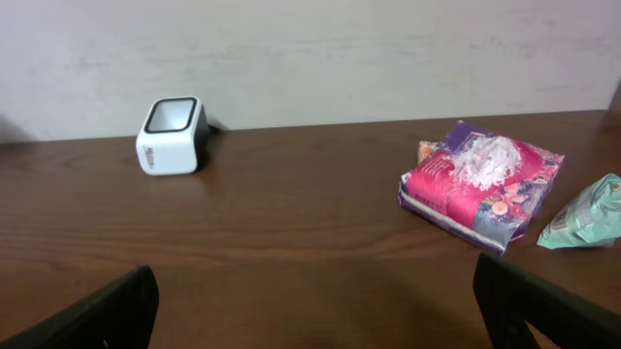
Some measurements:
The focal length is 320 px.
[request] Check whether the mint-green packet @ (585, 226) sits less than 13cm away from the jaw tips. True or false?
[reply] false
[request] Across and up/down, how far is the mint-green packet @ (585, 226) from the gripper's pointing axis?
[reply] right 25.6cm; down 9.4cm
